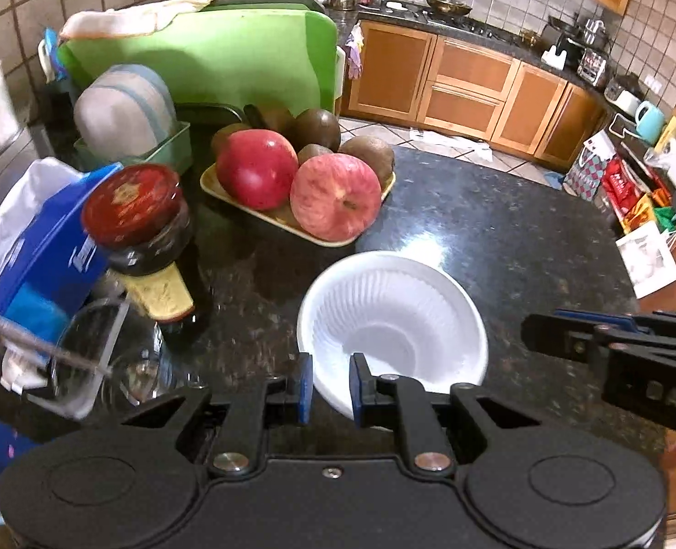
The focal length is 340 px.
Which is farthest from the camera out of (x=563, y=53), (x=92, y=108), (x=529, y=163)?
(x=529, y=163)

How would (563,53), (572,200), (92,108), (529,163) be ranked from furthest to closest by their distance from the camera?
(529,163) > (563,53) > (572,200) > (92,108)

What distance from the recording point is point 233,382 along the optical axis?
0.25 metres

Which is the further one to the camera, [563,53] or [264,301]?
[563,53]

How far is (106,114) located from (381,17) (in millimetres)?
2110

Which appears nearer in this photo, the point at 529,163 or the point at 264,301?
the point at 264,301

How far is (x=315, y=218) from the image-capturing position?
0.28m

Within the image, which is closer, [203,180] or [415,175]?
[203,180]

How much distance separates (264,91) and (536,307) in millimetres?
422

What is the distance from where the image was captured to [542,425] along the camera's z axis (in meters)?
0.07

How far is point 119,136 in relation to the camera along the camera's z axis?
0.964 ft

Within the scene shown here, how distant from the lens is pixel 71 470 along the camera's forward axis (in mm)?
44

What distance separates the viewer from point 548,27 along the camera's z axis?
1804 mm

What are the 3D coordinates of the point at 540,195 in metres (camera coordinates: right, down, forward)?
(0.297, -0.117, 0.429)

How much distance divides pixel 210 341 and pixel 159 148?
222 mm

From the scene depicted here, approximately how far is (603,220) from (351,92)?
2.19m

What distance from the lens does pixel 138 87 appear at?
282 millimetres

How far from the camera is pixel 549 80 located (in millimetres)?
1765

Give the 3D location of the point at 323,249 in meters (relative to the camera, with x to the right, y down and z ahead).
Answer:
(-0.014, -0.024, 0.326)

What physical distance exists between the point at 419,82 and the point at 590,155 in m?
1.32

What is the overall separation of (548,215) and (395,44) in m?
2.03

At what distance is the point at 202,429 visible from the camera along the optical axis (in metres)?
0.08

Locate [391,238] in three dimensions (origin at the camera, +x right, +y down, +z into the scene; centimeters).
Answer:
(5.4, -3.7, 34.5)
